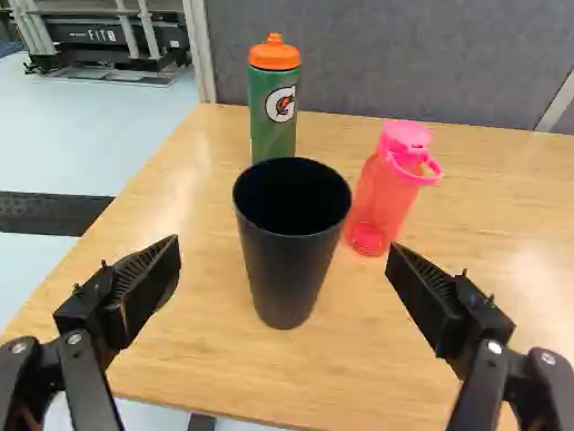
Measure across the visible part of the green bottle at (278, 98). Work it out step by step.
True size ≈ 7.1 cm
Edge pixels: (247, 98), (296, 98)
Size in the image = 296 - 247 = 49 px
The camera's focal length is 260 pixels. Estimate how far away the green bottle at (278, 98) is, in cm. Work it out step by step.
Distance = focal length × true size / size in the image = 260 × 7.1 / 49 = 37.7 cm
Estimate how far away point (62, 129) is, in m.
1.983
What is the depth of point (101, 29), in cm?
237.1
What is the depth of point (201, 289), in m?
0.314
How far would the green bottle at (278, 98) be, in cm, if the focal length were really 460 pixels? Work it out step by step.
Distance = focal length × true size / size in the image = 460 × 7.1 / 49 = 66.7 cm
